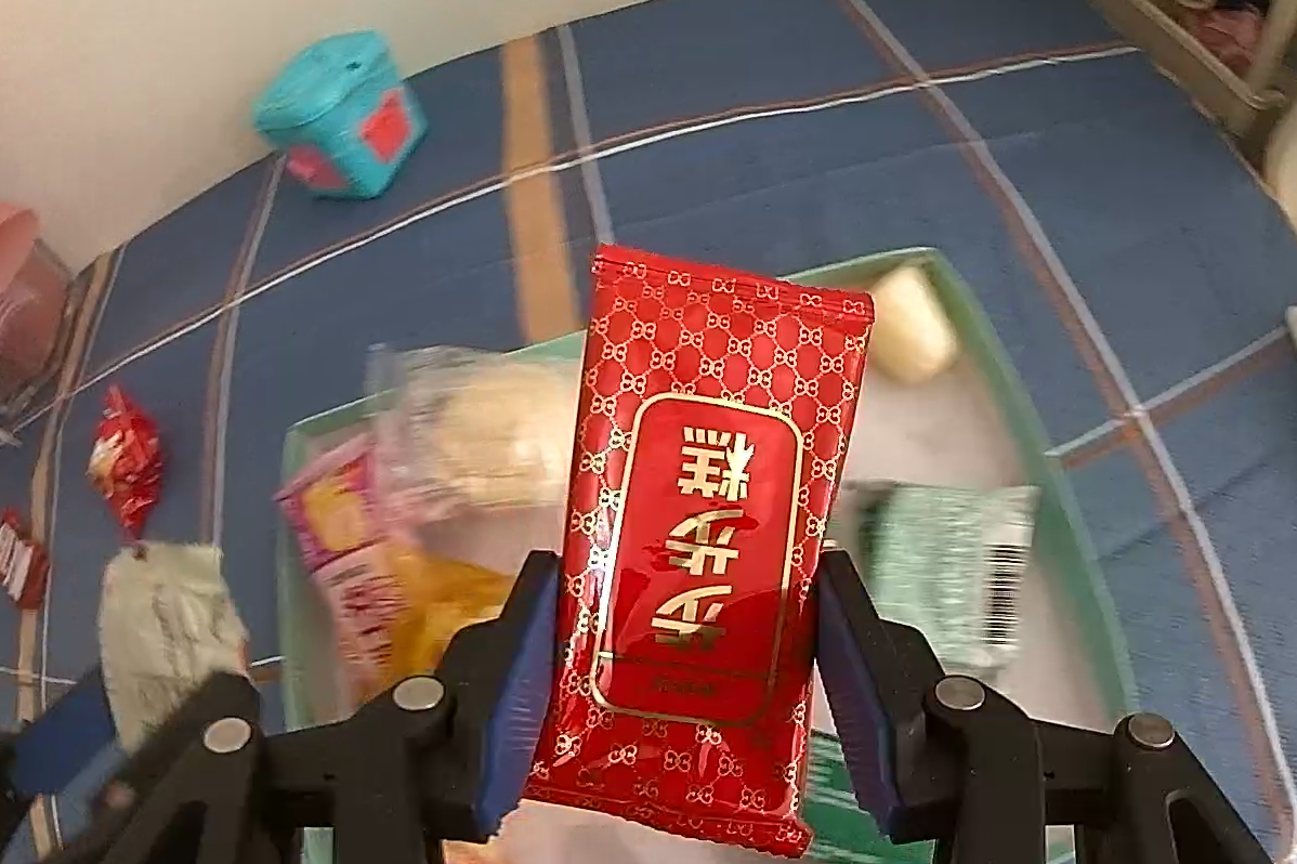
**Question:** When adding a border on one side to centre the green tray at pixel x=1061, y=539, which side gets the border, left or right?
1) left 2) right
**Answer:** 2) right

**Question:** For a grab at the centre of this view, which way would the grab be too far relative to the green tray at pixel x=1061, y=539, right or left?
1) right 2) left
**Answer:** 2) left

